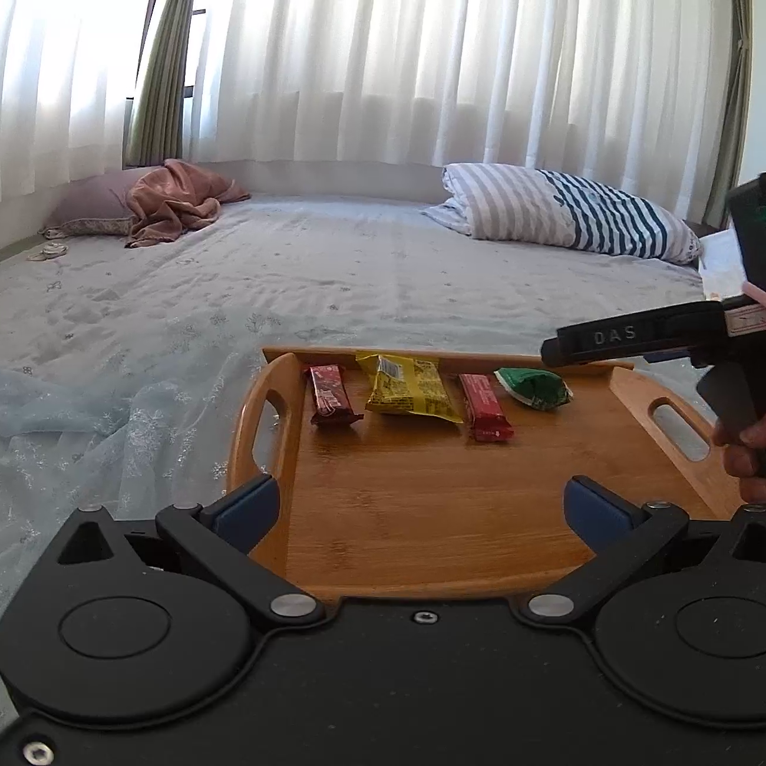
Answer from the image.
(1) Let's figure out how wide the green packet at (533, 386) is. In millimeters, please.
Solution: approximately 33 mm
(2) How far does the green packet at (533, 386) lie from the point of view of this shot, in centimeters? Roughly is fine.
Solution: approximately 36 cm
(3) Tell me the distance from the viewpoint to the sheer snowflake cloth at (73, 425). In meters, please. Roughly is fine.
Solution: approximately 0.26 m
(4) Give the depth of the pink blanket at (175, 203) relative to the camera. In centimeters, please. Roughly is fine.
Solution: approximately 85 cm
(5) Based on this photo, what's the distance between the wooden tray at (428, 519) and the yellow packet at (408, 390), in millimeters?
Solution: approximately 117 mm
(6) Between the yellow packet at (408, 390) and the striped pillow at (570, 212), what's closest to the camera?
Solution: the yellow packet
